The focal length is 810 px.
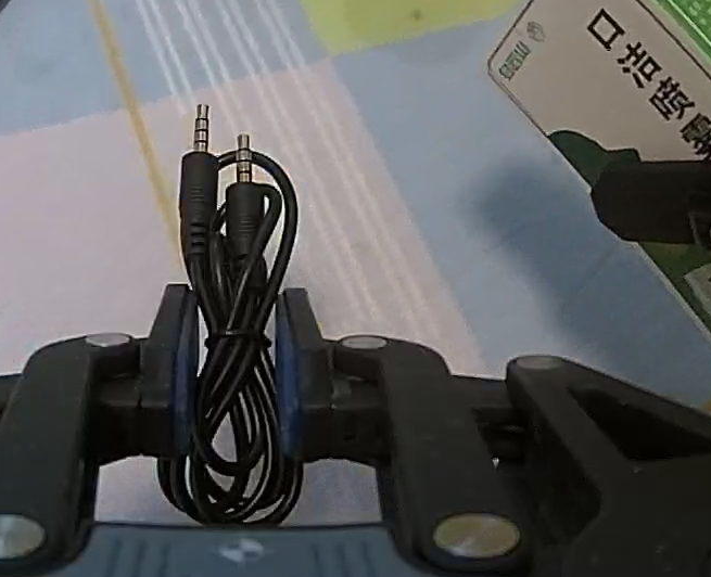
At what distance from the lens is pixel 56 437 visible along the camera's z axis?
79mm

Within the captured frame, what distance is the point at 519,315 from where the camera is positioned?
262 mm

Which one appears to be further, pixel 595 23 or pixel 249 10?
pixel 249 10

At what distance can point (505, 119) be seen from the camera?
294 millimetres

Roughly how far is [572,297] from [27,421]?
0.216m

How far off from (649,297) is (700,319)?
0.295 ft

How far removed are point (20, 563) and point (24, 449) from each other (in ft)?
0.059

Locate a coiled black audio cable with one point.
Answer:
(232,244)

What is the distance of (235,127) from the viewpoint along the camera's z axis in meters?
0.268

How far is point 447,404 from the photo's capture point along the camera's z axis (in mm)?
93

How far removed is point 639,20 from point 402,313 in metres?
0.126

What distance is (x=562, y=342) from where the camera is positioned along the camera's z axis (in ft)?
0.857

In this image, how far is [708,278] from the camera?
17.6cm

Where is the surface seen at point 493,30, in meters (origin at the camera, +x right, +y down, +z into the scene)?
(0.057, -0.101, 0.312)

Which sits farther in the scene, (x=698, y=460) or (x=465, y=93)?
(x=465, y=93)

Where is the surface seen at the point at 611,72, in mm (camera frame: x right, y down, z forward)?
(56, -44, 165)

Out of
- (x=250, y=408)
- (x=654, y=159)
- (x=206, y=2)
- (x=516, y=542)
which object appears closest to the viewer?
(x=516, y=542)

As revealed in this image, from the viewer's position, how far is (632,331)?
0.268 metres
